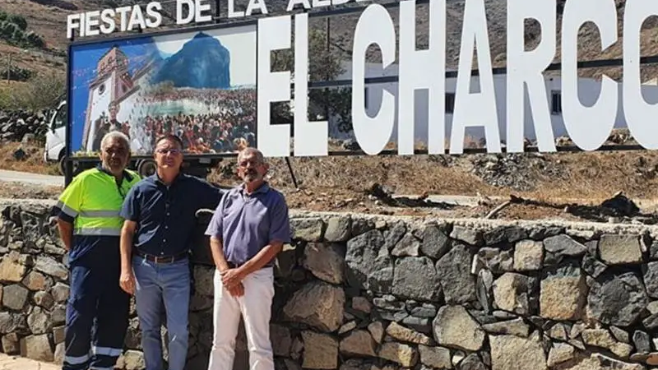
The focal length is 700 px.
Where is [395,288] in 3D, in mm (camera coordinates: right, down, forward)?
(385, 603, 4119)

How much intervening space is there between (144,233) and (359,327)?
1.51 m

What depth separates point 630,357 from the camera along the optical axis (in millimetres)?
3549

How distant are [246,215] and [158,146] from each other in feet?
2.68

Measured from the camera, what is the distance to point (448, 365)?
13.0 feet

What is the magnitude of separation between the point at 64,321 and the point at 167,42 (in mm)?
5153

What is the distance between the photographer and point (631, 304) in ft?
11.6

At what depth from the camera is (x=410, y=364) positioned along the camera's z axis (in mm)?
4070

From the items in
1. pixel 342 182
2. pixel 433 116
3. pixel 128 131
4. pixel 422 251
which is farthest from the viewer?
pixel 342 182

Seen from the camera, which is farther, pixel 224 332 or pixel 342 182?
pixel 342 182

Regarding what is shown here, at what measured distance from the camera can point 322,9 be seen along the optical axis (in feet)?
30.1

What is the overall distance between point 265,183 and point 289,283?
0.70 meters

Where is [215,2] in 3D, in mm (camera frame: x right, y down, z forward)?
(-1608, -2590, 9794)

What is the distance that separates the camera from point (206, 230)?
14.8 ft

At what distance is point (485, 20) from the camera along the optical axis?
7.65 m

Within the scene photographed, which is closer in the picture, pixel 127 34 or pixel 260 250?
pixel 260 250

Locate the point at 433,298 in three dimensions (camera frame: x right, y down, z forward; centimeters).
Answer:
(59, 64, 402)

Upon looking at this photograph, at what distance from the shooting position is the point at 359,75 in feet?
27.4

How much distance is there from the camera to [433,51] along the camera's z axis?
789cm

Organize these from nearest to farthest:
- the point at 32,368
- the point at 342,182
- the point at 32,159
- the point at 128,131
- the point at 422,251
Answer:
the point at 422,251 < the point at 32,368 < the point at 128,131 < the point at 342,182 < the point at 32,159

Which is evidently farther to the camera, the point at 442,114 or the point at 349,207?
the point at 349,207

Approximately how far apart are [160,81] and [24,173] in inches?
340

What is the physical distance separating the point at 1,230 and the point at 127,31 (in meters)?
5.77
